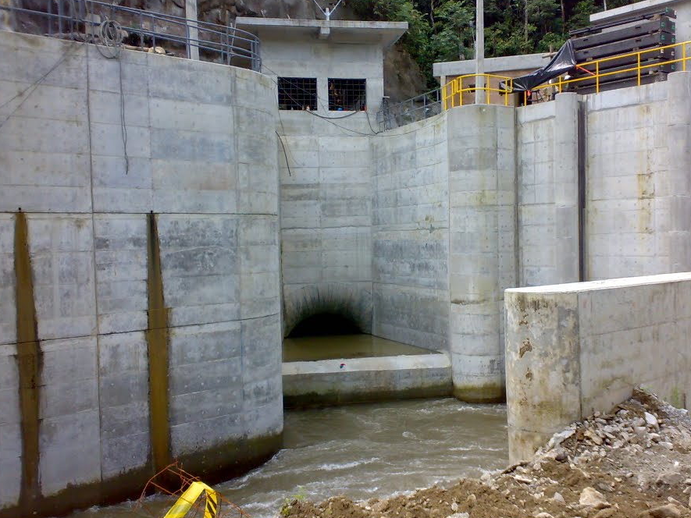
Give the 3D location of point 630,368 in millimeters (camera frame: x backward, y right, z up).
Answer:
(-8049, 3580, -1379)

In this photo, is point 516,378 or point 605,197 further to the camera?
point 605,197

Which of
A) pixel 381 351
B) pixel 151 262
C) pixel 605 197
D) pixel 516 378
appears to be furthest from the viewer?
pixel 381 351

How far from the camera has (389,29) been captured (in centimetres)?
2017

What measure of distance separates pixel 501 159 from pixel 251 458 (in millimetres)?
9289

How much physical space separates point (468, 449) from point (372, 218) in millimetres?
9091

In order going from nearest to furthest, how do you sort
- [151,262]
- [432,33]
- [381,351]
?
[151,262], [381,351], [432,33]

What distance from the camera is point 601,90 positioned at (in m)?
17.2

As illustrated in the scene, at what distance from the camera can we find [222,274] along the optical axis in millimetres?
11086

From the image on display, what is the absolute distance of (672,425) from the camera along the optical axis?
756cm

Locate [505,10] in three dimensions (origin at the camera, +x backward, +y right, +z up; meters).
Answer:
(-34.27, 8.50, 13.20)

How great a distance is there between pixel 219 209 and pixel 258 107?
2105 mm

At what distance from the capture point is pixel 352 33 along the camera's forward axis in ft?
66.8

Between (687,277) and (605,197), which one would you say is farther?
(605,197)

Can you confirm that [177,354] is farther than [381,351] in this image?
No

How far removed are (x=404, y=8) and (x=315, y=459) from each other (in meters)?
20.1

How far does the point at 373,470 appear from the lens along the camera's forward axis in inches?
454

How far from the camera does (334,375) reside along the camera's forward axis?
15.6 m

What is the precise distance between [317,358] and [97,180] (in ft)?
29.0

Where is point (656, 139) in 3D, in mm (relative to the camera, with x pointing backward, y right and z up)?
(-13681, 6618, 2551)

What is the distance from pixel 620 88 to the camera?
15.7 metres

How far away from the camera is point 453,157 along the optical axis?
15993 mm

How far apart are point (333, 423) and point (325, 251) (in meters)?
6.83
